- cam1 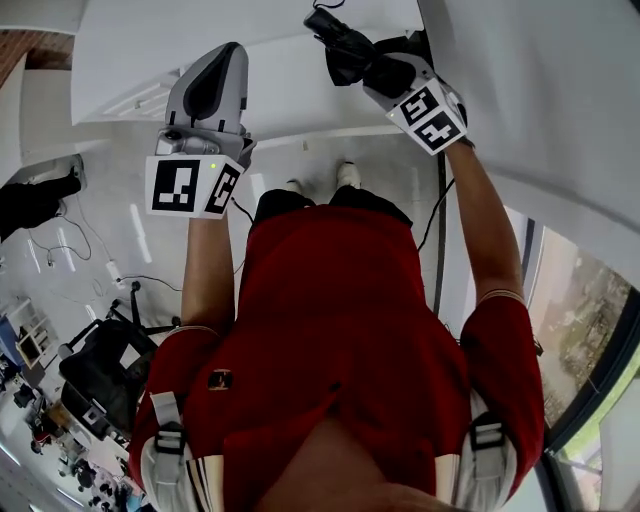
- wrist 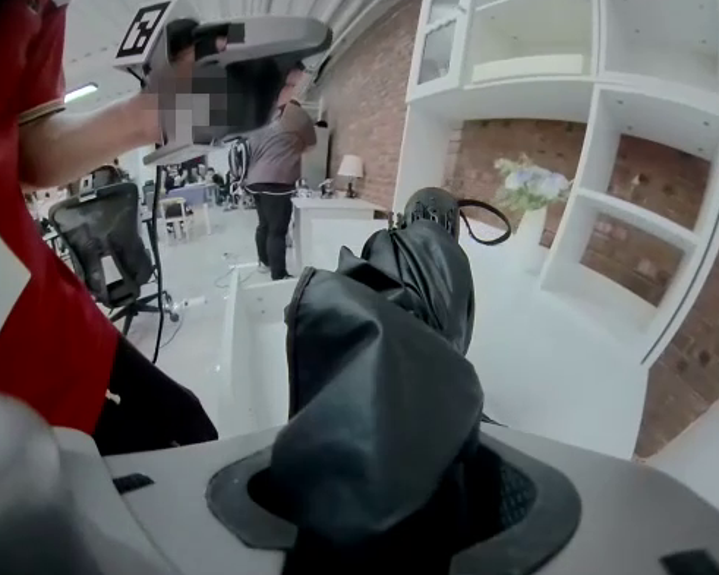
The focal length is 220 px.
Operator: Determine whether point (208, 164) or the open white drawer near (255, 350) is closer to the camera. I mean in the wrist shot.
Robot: the open white drawer near (255, 350)
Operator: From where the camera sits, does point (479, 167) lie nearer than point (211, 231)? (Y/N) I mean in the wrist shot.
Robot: Y
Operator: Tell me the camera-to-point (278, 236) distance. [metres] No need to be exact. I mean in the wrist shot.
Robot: 1.7 metres
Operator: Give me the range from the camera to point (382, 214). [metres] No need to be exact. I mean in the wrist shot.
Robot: 1.6 metres
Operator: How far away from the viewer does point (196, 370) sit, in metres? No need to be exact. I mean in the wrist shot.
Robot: 1.1 metres
